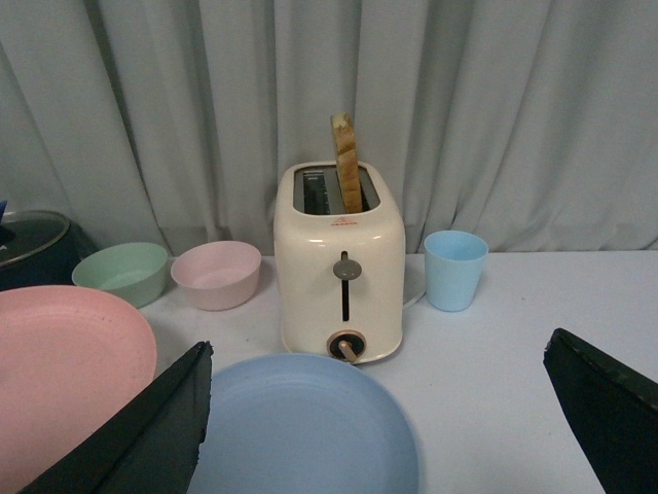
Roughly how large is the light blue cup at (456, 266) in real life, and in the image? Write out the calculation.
Actual span ≈ 10.2 cm
Edge pixels: (456, 231), (456, 311)
Span in the image = 311 − 231 = 80 px
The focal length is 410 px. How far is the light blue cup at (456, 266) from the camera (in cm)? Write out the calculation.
Distance from the camera = focal length × actual span ÷ span in the image = 410 × 10.2 ÷ 80 = 52.3 cm
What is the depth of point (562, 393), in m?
0.092
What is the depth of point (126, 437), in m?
0.071
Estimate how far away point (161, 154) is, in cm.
53.5
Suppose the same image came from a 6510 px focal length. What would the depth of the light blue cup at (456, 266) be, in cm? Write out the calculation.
Distance from the camera = focal length × actual span ÷ span in the image = 6510 × 10.2 ÷ 80 = 830.0 cm
